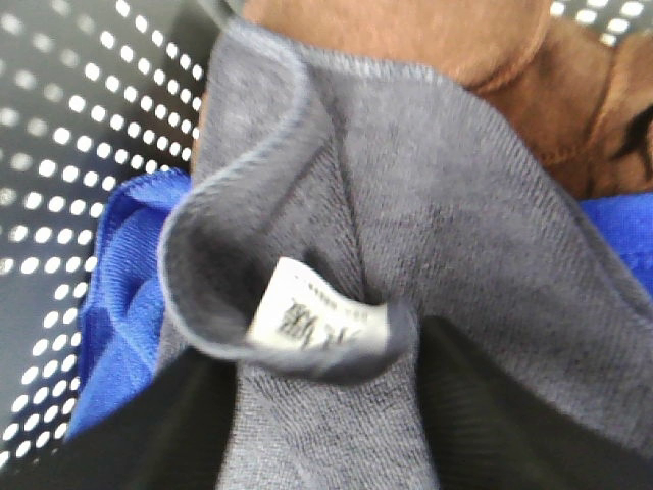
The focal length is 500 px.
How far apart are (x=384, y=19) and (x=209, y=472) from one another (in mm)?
132

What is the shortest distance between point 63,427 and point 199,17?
170 millimetres

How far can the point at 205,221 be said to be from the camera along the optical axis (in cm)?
11.2

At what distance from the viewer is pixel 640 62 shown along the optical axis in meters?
0.15

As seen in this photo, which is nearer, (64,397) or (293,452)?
(293,452)

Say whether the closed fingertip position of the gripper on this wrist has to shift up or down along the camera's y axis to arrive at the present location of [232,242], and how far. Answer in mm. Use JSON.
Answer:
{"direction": "up", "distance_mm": 27}

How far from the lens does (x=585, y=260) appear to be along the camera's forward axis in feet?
0.42

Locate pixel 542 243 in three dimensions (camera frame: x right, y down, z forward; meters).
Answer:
(0.056, 0.005, 0.131)

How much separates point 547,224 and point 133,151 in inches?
5.41

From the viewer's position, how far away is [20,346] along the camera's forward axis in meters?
0.17

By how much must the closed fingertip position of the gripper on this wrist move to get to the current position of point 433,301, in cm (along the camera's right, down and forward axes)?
(3.1, -0.9, 2.2)

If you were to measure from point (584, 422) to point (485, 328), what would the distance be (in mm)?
33

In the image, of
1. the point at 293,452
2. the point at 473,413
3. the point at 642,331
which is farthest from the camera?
the point at 293,452

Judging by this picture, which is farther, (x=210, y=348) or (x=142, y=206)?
(x=142, y=206)

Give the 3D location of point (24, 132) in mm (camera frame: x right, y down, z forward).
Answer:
(-79, -24, 133)

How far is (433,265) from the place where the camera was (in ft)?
0.47

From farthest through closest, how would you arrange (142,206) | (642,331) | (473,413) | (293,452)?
(142,206) > (293,452) > (642,331) > (473,413)

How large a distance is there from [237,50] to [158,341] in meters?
0.09

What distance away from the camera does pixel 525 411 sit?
3.11 inches

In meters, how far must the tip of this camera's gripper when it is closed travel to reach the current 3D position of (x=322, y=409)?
0.03

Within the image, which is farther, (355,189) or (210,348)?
(355,189)

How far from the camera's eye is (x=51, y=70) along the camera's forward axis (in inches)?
5.26

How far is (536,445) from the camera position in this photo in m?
0.07

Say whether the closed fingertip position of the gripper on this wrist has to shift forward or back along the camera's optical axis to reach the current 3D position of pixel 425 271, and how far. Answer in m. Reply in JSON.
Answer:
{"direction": "forward", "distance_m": 0.023}

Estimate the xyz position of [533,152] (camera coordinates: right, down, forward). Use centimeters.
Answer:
(7.0, -2.3, 17.0)

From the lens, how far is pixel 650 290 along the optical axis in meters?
0.14
